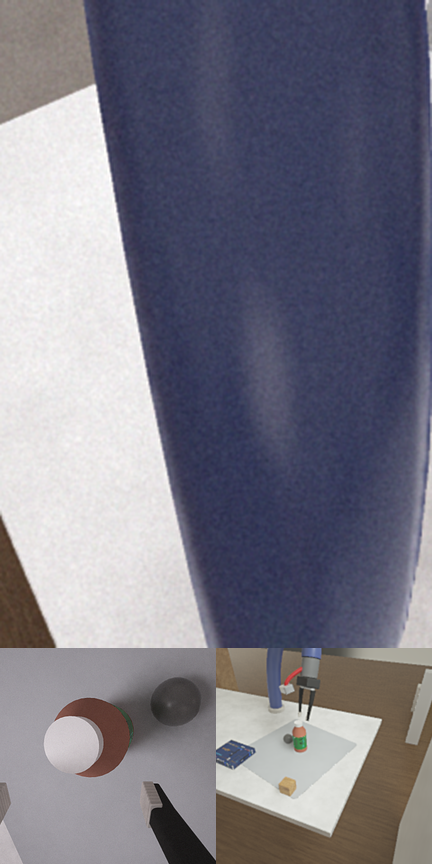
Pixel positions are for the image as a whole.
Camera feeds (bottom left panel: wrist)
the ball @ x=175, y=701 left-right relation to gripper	right
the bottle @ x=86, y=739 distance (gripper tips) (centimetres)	2.8
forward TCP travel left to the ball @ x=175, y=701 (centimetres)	8.7
